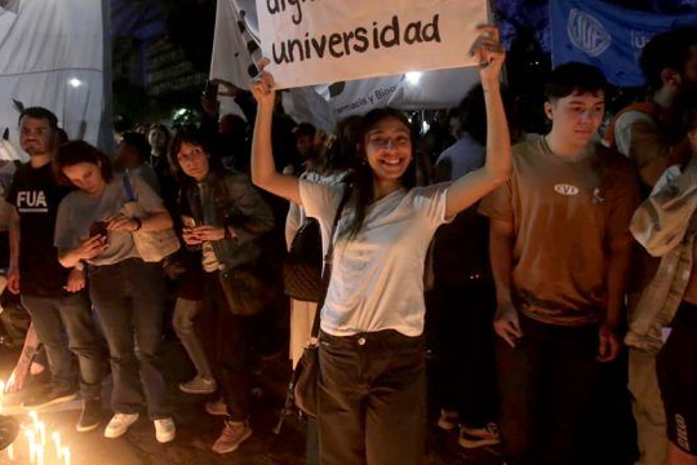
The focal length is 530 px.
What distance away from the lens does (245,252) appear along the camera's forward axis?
389 cm

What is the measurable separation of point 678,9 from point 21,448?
118 ft

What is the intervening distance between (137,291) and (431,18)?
10.0ft

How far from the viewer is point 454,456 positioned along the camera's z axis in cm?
368

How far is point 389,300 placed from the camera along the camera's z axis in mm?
2407

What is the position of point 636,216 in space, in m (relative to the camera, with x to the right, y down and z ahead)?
(1.28, -0.07, 2.31)

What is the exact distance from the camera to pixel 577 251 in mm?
2719

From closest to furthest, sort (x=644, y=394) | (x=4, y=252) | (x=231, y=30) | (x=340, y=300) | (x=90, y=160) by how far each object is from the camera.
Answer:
(x=340, y=300)
(x=644, y=394)
(x=90, y=160)
(x=4, y=252)
(x=231, y=30)

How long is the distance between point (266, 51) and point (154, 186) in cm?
233

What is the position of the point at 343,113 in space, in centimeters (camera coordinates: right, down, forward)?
(-5, -153, 672)

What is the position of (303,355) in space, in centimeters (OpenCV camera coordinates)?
(-22, 61, 273)

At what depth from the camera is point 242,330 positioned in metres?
4.05

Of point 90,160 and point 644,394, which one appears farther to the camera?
point 90,160

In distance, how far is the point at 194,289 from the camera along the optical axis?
4.26 m

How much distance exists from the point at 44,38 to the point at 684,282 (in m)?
6.03

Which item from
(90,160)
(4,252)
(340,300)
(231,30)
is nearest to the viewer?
(340,300)

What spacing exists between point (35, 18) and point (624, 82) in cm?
723

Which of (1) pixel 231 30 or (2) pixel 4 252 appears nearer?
(2) pixel 4 252

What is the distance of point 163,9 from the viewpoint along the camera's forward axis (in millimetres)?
18938

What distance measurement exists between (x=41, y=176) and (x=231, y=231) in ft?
6.01

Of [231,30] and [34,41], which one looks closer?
[34,41]

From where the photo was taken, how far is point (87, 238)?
403cm

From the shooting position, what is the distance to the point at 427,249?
2652 millimetres
